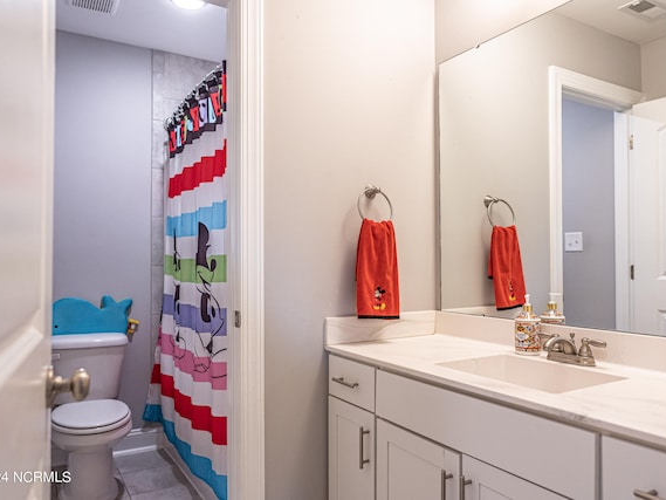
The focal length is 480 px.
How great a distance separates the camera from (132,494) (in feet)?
7.81

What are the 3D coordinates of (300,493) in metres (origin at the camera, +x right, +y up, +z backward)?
(-0.12, -0.87, -1.72)

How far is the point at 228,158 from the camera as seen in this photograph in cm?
169

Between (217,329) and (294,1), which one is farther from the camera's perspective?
(217,329)

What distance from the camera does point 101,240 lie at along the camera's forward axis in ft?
9.38

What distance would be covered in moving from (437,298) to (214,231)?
1049mm

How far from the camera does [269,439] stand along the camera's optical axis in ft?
5.46

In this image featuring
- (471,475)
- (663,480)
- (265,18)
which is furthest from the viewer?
(265,18)

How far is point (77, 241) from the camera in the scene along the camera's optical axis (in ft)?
9.17

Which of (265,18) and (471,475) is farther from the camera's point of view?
(265,18)

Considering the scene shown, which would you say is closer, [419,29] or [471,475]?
[471,475]

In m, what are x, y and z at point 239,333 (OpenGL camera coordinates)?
(-0.31, -0.28, -1.62)

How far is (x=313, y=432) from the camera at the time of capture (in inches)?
68.7

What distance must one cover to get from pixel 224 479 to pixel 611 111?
6.58ft

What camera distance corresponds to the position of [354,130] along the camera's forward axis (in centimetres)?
188

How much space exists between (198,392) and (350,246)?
3.59 feet

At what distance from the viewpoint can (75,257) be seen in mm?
2786

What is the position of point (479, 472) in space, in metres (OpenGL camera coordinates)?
(0.35, -0.53, -1.15)

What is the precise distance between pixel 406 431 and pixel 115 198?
2299 mm

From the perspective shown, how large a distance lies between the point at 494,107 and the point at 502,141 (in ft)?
0.47

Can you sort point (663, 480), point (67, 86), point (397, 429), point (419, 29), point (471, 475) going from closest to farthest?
1. point (663, 480)
2. point (471, 475)
3. point (397, 429)
4. point (419, 29)
5. point (67, 86)

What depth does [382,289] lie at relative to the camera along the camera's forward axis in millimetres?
1804

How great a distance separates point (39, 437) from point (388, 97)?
5.50 feet
